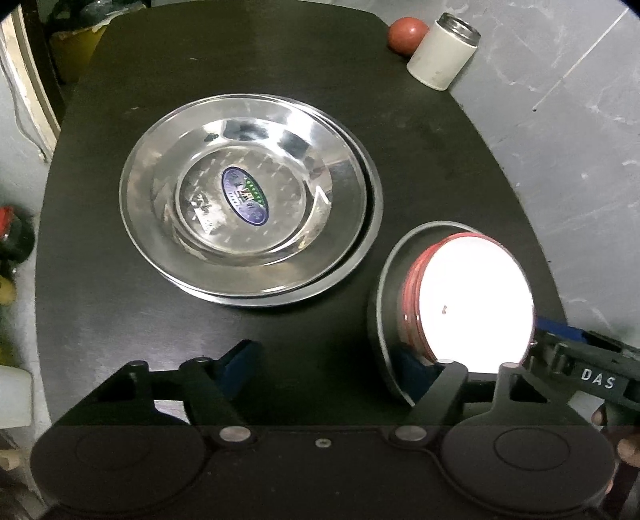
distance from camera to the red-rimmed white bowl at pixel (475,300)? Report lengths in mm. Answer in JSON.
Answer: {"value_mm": 140}
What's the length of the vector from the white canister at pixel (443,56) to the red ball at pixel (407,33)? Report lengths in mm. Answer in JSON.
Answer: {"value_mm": 72}
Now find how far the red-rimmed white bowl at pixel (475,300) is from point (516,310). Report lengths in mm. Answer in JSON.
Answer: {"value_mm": 29}
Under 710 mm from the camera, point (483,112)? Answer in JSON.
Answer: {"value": true}
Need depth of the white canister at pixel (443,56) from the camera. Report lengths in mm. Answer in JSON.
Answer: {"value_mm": 281}
